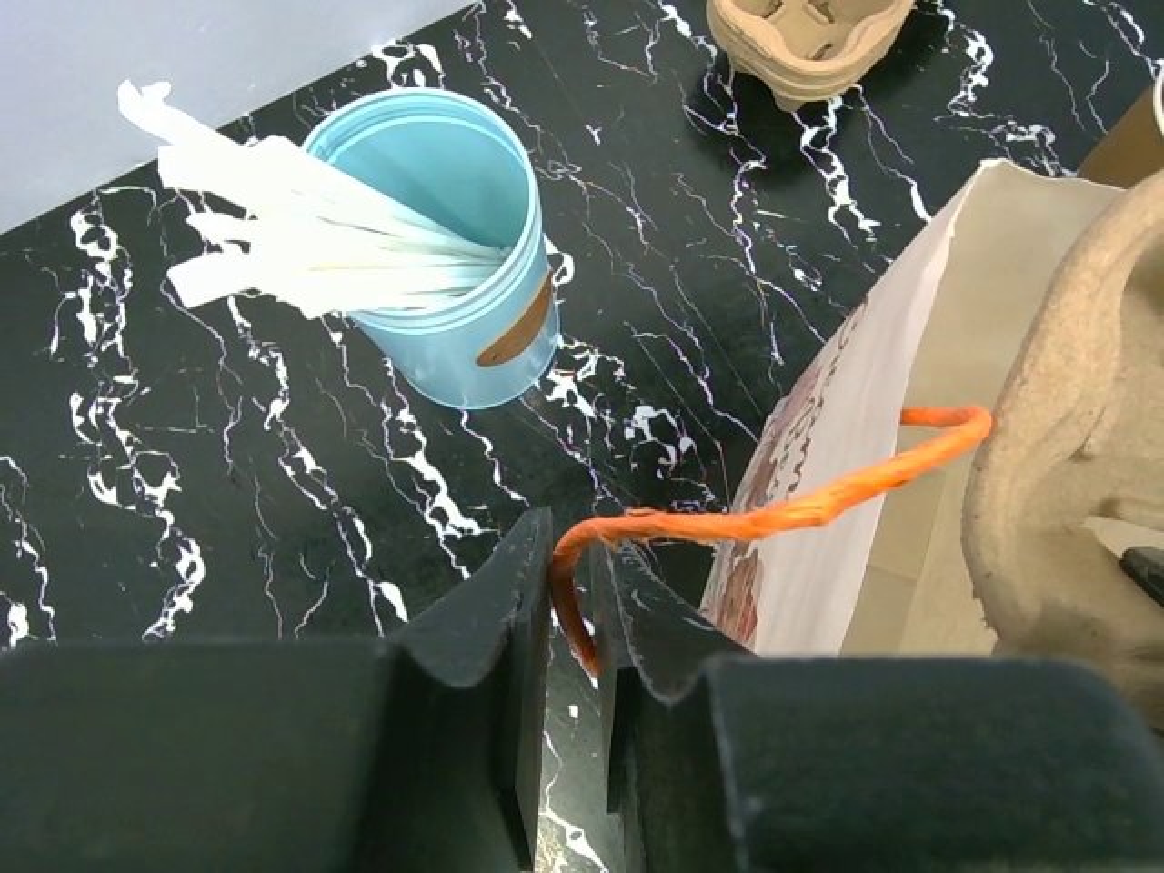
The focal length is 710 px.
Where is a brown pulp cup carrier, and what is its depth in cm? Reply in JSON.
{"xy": [1028, 491], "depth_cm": 13.0}
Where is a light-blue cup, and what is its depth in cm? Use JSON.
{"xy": [426, 146], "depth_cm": 33.5}
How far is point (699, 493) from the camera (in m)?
0.42
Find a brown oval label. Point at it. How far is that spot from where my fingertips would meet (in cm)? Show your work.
Where the fingertips would meet: pixel (575, 535), depth ≈ 14.9 cm
Brown oval label: pixel (515, 341), depth ≈ 35.2 cm
Forward = object depth - fingertip depth = 35.2 - 14.9 = 20.3 cm
Right of the fingertips ≈ -3.2 cm
Down from the fingertips ≈ -7.0 cm
Total distance = √(forward² + right² + down²) = √(20.3² + (-3.2)² + (-7.0)²) = 21.7 cm
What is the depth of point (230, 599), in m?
0.42
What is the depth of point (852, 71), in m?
0.41
